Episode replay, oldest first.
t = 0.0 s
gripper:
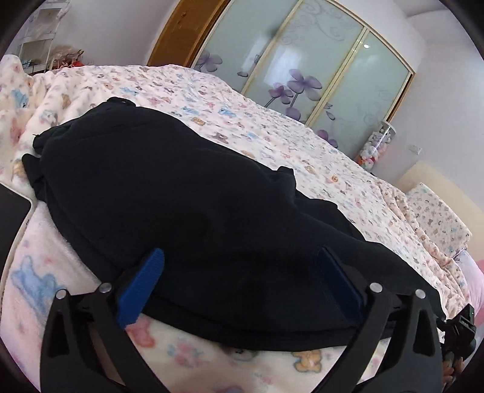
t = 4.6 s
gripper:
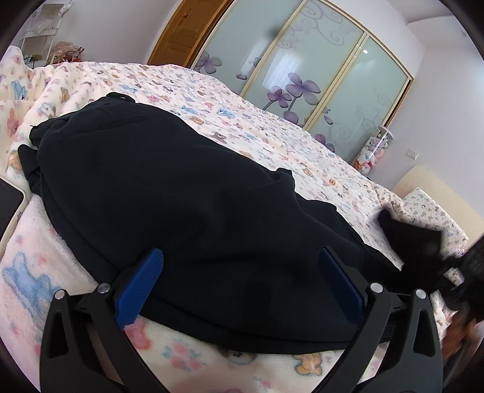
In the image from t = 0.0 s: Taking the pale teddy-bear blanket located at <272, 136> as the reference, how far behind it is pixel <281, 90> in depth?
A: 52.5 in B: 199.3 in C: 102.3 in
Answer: A
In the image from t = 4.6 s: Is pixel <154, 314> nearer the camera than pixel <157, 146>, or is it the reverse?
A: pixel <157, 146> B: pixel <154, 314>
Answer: B
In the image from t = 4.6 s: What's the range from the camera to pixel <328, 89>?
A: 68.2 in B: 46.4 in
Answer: A
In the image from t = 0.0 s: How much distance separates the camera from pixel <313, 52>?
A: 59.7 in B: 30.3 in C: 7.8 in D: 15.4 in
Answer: A
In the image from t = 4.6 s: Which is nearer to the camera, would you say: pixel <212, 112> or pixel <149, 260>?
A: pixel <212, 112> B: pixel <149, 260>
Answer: B
